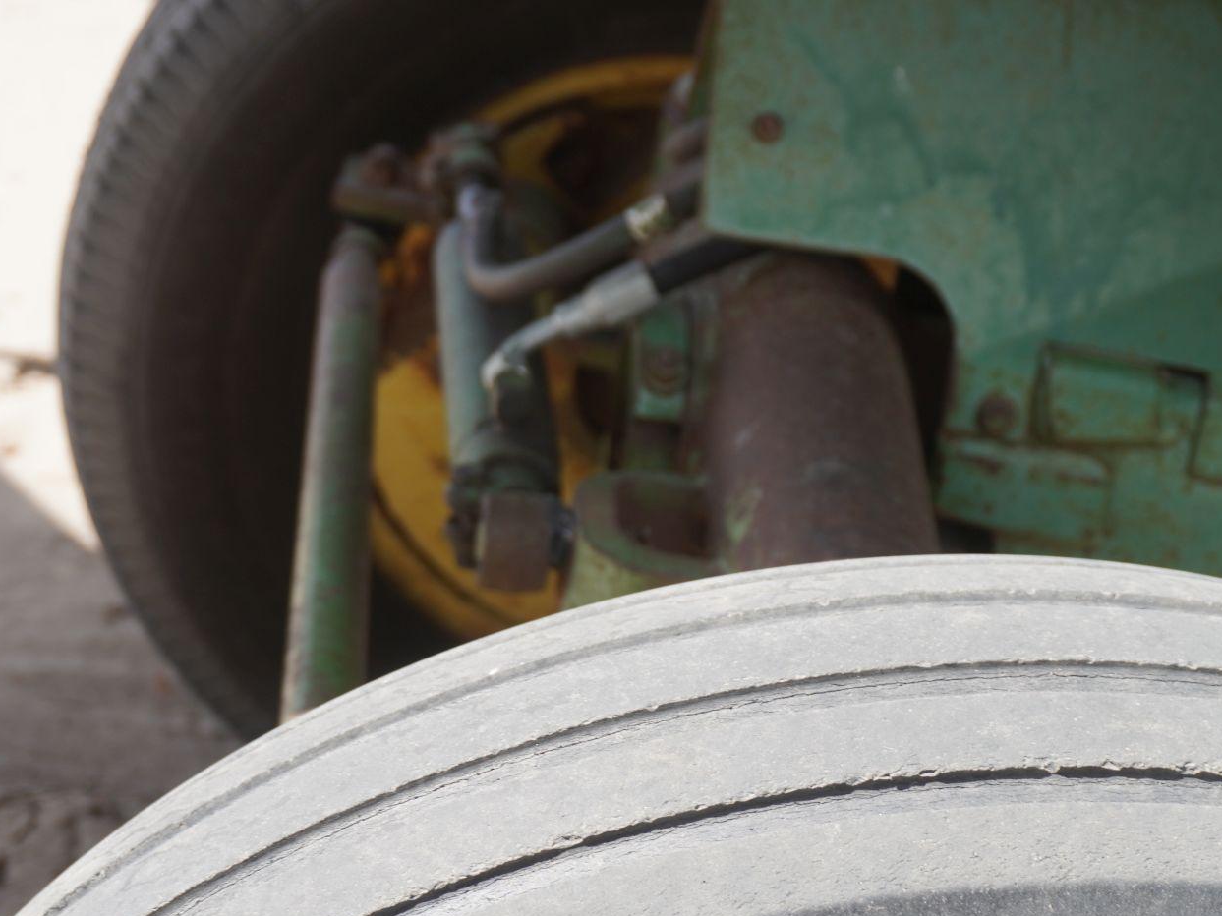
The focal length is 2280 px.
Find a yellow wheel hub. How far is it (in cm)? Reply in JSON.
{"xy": [420, 376], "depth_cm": 159.0}
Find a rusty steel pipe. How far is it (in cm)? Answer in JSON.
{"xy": [813, 421], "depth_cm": 119.4}
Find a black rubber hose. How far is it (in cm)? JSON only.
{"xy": [558, 257], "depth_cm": 133.8}
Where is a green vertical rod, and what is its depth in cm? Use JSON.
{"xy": [335, 483], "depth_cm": 133.1}
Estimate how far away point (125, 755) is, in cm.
175.4
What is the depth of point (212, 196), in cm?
146.1
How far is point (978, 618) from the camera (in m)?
0.874
